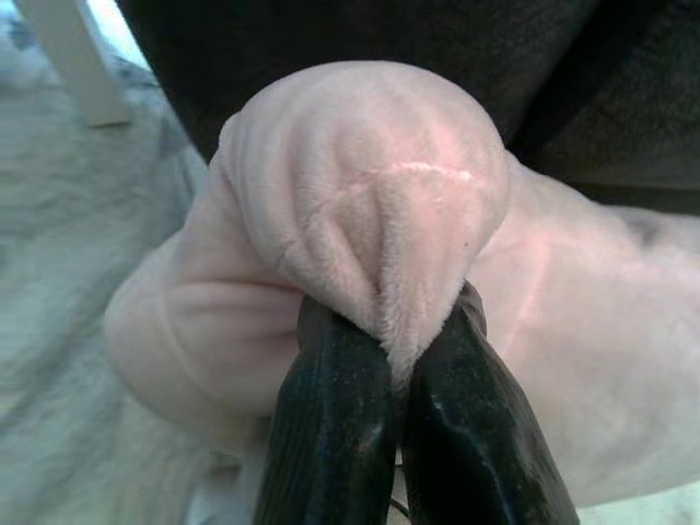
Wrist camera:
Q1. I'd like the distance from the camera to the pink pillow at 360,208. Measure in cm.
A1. About 6.5 cm

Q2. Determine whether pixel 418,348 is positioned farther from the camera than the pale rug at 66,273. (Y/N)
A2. N

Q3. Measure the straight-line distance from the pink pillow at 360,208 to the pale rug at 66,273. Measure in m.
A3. About 0.492 m

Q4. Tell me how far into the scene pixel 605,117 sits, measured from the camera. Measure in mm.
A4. About 226 mm

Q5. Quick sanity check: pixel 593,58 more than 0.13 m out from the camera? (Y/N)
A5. Y

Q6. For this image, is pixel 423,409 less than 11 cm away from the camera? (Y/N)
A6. Y

